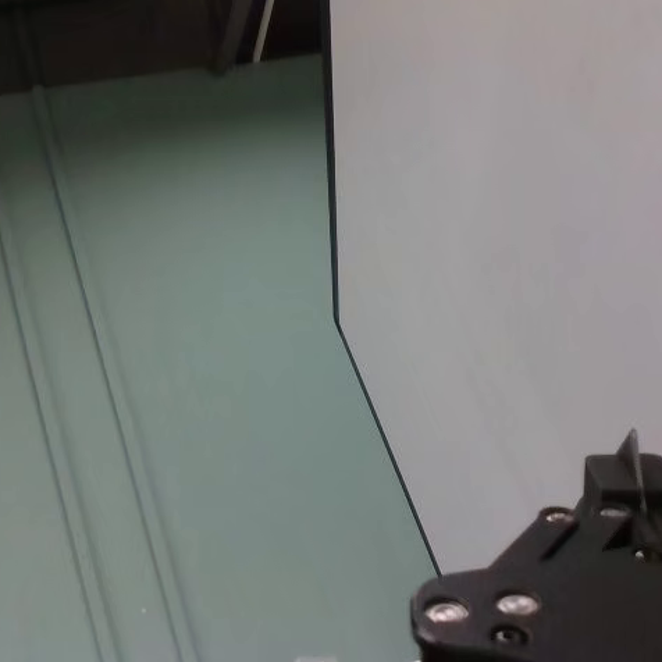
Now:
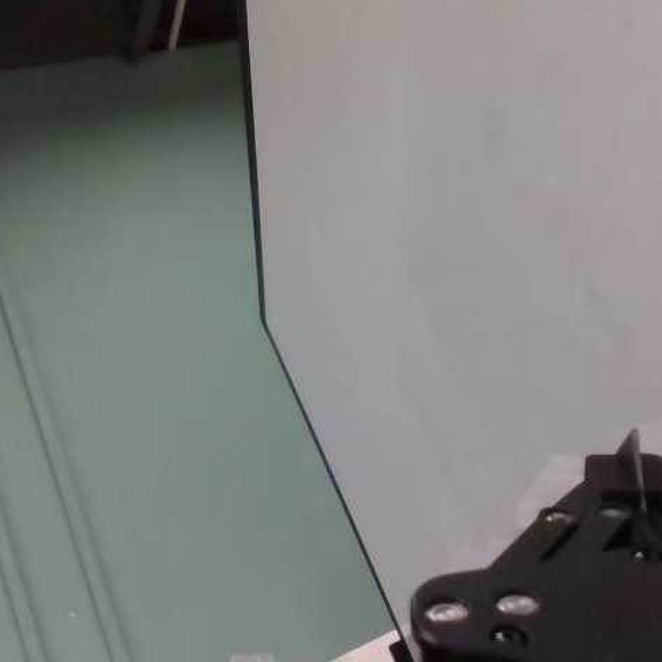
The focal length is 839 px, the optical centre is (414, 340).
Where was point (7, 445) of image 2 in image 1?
[87, 442]
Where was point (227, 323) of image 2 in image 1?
[301, 330]
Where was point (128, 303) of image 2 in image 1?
[207, 308]
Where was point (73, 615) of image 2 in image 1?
[143, 612]
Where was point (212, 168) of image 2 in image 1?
[291, 178]
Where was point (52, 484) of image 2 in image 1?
[128, 482]
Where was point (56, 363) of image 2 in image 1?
[136, 364]
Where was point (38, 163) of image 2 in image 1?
[126, 171]
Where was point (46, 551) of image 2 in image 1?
[121, 547]
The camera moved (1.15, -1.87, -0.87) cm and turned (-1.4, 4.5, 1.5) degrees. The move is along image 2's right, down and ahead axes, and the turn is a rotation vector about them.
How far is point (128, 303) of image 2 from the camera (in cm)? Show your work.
In image 1: (207, 308)
Lens distortion: small
Corrected for the turn = (207, 308) rotated by (1.4, -4.5, -1.5) degrees = (134, 293)
Disparity in y = 293 − 303 = -10 px
Pixels from centre = 293 − 340 = -47 px
Depth = (focal length × move down − pixels from centre × move ahead) ÷ disparity = (839 × (-1.87) − (-47) × (-0.87)) ÷ (-10) = (-1568.93 − 40.89) ÷ (-10) = -1609.82 ÷ (-10) = 161.0 cm
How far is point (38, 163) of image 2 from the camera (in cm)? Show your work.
In image 1: (126, 171)
Lens distortion: small
Corrected for the turn = (126, 171) rotated by (1.4, -4.5, -1.5) degrees = (44, 153)
Disparity in y = 153 − 163 = -10 px
Pixels from centre = 153 − 340 = -187 px
Depth = (focal length × move down − pixels from centre × move ahead) ÷ disparity = (839 × (-1.87) − (-187) × (-0.87)) ÷ (-10) = (-1568.93 − 162.69) ÷ (-10) = -1731.62 ÷ (-10) = 173.2 cm
